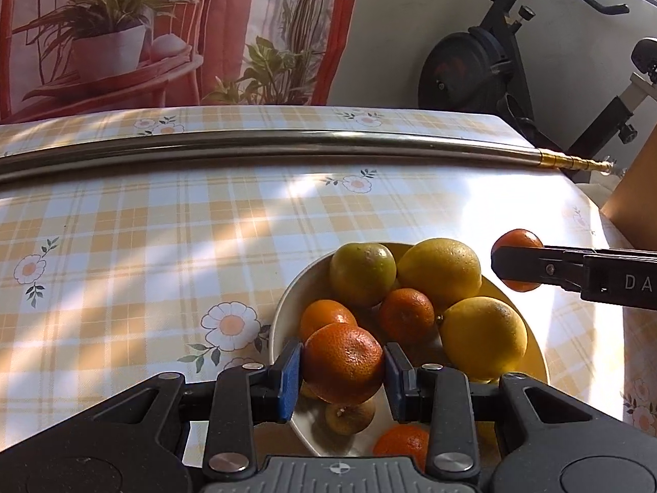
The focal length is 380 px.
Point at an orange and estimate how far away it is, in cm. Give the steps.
Position in the image: (343, 364)
Edge pixels: (342, 322), (342, 404)
Apparent span = 404 − 322 = 82 px
Actual span ≈ 3.1 cm
Depth = focal length × actual span / apparent span = 380 × 3.1 / 82 = 14.4 cm
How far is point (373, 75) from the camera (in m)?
1.455
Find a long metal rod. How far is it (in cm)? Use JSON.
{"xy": [210, 145], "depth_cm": 35.2}
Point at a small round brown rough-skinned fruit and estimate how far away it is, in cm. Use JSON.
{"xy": [346, 419], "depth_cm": 19.6}
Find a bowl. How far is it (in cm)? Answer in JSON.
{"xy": [312, 286], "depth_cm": 25.9}
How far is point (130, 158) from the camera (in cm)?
32.5
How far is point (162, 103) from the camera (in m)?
0.651
